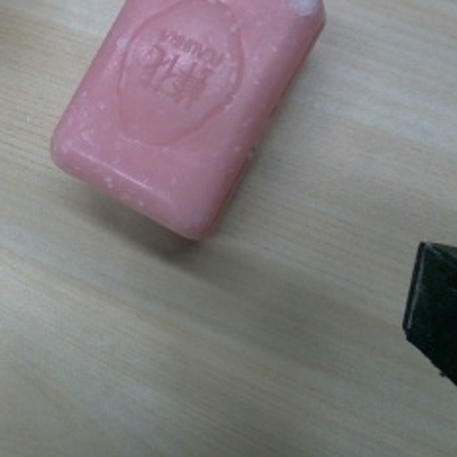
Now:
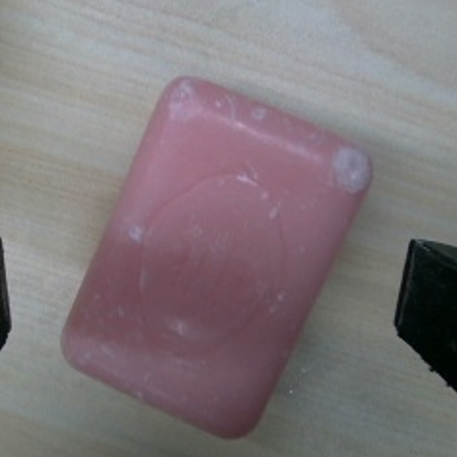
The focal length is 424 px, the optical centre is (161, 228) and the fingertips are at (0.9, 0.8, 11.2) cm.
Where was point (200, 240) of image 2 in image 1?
[173, 48]
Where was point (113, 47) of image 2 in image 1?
out of view
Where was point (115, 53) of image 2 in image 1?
out of view
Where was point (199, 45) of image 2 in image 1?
out of view
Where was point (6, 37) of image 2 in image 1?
out of view
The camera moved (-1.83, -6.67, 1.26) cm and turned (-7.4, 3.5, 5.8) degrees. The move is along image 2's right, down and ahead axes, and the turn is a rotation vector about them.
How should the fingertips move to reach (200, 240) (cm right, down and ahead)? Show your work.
In image 1: (173, 48)
Lens distortion: small
With the camera's turn undone = (173, 48) rotated by (7.4, -3.5, -5.8) degrees = (125, -20)
Disparity in y = -20 - 240 = -260 px
Pixels from centre = -20 - 228 = -248 px
Depth = (focal length * move down - pixels from centre * move ahead) / disparity = (424 * (-6.67) - (-248) * 1.26) / (-260) = (-2828.08 - (-312.48)) / (-260) = -2515.6 / (-260) = 9.7 cm
Right of the camera = (x - centre x) * depth / focal length = (200 - 161) * 9.7 / 424 = 0.9 cm
Down from the camera = (y - centre y) * depth / focal length = (240 - 228) * 9.7 / 424 = 0.3 cm
From the fingertips = (right, down, depth) - fingertips = (0.9, 0.3, 9.7) - (0.9, 0.8, 11.2) = (0.0, -0.5, -1.5) cm
Between the fingers? yes
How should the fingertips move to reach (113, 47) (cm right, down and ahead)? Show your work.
In image 1: out of view, so can't triangulate
Depth ≈ 12.6 cm
Right of the camera = (x - centre x) * depth / focal length = (113 - 161) * 12.6 / 424 = -1.4 cm
Down from the camera = (y - centre y) * depth / focal length = (47 - 228) * 12.6 / 424 = -5.4 cm
From the fingertips = (right, down, depth) - fingertips = (-1.4, -5.4, 12.6) - (0.9, 0.8, 11.2) = (-2.3, -6.2, 1.4) cm
Between the fingers? no
